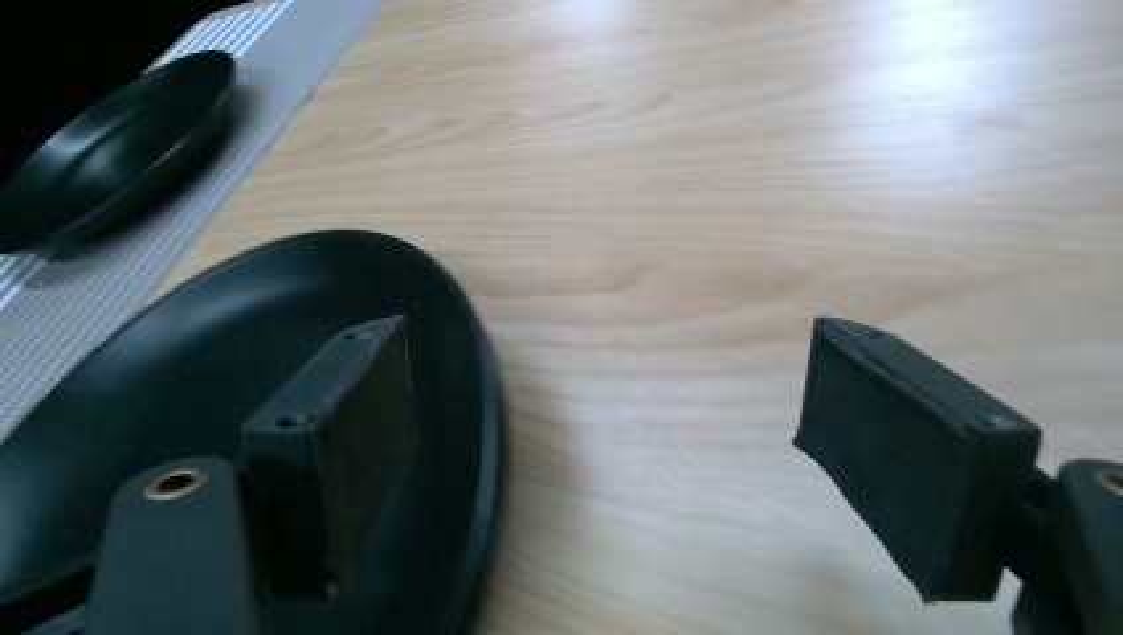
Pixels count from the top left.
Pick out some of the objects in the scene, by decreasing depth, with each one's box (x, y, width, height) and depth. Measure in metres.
1. black plate: [0, 50, 236, 204], 0.443 m
2. gray placemat: [0, 0, 381, 442], 0.352 m
3. black plate: [0, 233, 503, 402], 0.229 m

